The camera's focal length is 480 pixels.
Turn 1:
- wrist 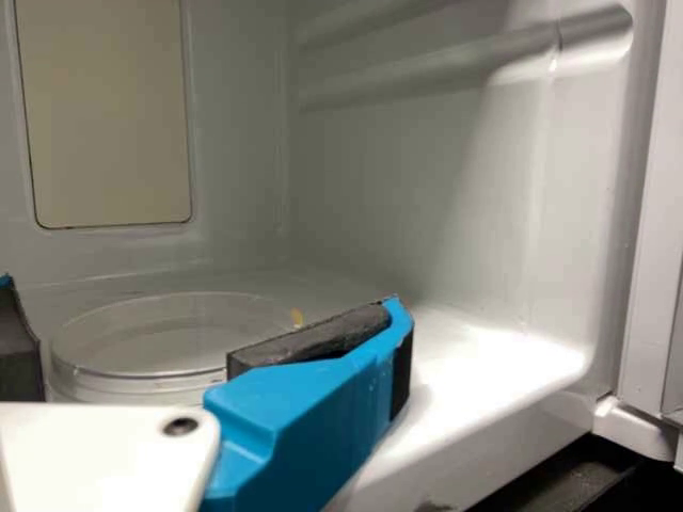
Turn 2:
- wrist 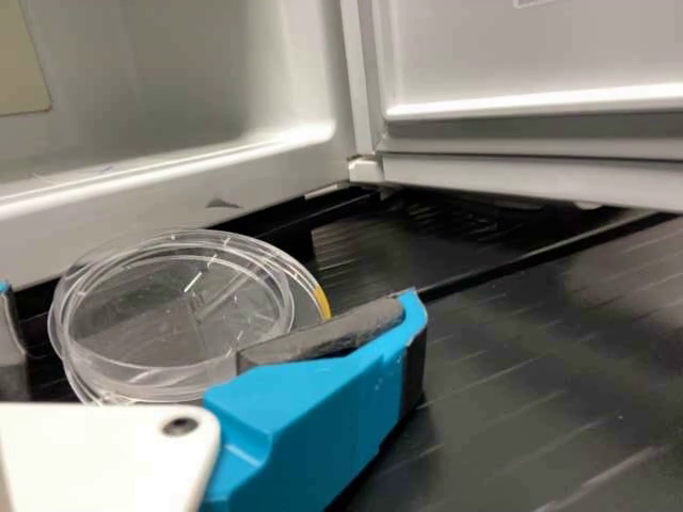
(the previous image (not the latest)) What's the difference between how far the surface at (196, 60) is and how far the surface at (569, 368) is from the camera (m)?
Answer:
0.138 meters
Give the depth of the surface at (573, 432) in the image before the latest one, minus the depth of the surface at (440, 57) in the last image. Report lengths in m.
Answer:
-0.040 meters
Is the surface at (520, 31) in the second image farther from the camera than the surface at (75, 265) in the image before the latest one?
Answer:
No
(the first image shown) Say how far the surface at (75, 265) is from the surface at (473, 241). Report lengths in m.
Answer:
0.255 meters
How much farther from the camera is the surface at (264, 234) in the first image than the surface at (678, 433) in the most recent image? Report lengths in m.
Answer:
0.263 meters
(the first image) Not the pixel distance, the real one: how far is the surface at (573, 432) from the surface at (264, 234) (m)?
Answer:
0.261 meters
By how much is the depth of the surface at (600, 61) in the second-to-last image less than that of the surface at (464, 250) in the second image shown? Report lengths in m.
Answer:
0.086 meters
